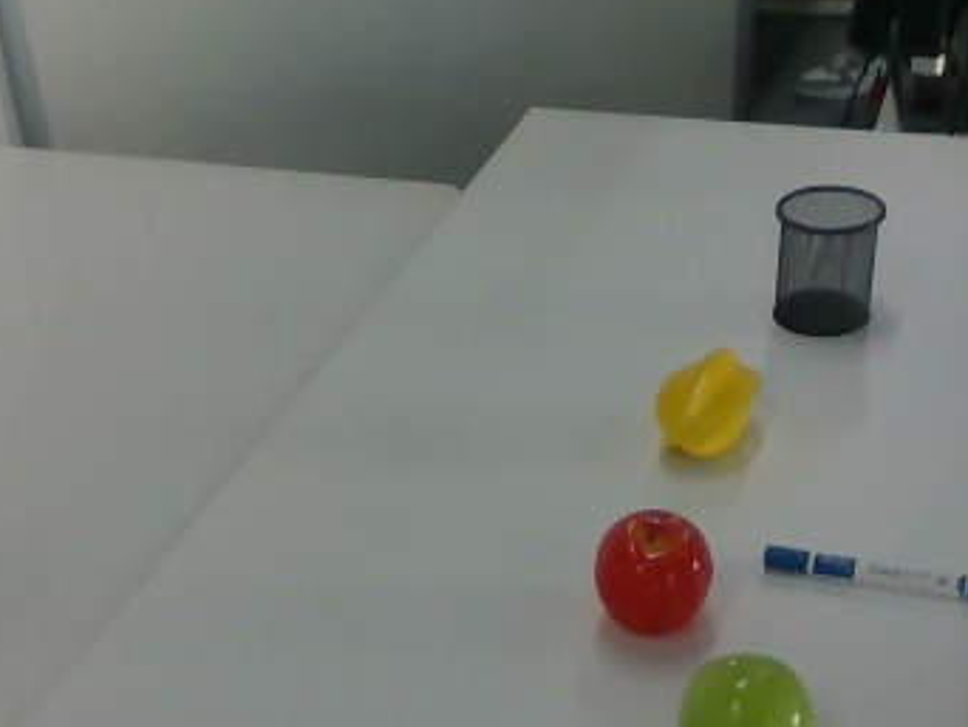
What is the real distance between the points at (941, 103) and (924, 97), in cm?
1.1
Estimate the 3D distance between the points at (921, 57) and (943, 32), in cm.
2.4
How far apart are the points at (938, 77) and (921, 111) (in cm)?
2.4
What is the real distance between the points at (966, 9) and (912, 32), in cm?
3.6
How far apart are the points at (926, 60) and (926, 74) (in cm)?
0.9
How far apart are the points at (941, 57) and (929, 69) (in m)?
0.009
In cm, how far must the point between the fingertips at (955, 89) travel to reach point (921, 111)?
4.9
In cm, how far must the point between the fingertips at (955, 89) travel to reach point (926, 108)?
4.9
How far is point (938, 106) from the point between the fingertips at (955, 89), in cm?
5.0
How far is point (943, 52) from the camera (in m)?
1.02
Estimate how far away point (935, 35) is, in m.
1.00
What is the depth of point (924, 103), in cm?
104.5
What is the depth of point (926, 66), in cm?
103.9
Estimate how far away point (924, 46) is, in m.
1.01
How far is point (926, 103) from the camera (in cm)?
104.4
